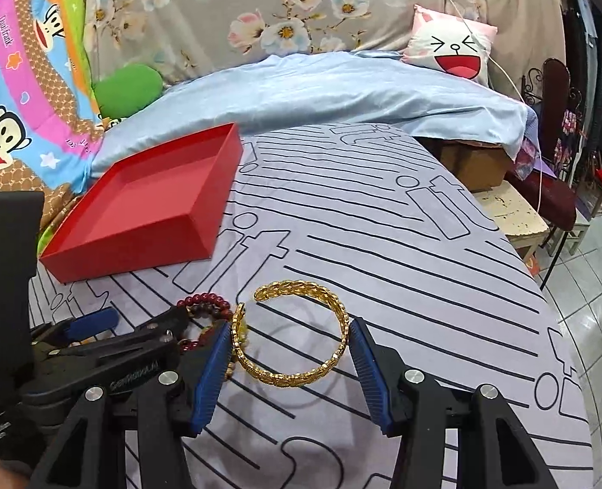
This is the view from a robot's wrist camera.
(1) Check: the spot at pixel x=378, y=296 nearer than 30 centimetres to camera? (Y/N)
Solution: Y
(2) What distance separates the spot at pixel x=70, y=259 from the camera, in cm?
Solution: 20.9 centimetres
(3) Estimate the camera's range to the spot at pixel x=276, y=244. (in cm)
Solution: 22.8 centimetres
